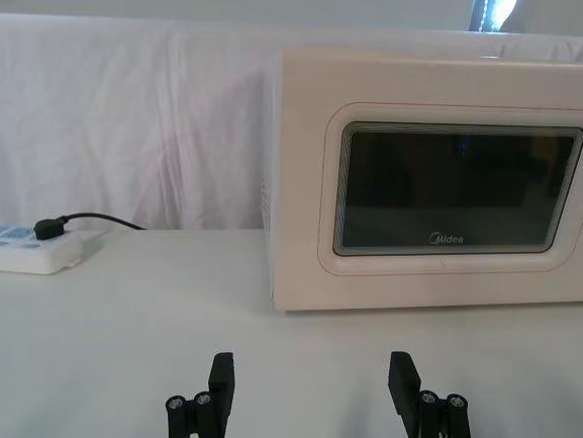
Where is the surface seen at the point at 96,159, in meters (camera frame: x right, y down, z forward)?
(-0.310, -0.095, 0.634)

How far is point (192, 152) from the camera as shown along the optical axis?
0.652 metres

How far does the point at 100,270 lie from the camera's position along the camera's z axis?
1.610 feet

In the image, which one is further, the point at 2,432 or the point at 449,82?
the point at 449,82

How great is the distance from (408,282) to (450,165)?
0.119 metres

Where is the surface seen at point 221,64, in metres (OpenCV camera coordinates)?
(-0.106, -0.235, 0.611)

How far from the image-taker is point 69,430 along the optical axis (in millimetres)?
270

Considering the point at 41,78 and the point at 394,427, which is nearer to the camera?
the point at 394,427

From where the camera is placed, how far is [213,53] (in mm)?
604

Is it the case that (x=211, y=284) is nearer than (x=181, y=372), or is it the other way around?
(x=181, y=372)

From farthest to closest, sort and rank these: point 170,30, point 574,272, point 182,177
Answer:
point 182,177 → point 170,30 → point 574,272

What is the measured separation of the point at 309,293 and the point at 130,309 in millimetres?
188

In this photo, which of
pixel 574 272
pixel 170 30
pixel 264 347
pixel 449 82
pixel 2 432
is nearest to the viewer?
pixel 2 432

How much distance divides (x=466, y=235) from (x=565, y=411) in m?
0.163

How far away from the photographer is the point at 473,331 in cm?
38.8

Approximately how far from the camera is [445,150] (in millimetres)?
354

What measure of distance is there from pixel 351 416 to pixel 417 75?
26.6cm

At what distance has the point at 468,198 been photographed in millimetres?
377

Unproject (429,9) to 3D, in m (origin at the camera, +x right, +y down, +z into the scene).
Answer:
(0.290, -0.439, 0.845)

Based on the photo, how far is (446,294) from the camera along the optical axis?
0.405 m

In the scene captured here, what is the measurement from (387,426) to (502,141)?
25.9cm

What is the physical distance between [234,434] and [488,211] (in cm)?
29.8

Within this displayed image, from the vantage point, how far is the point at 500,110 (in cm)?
34.0
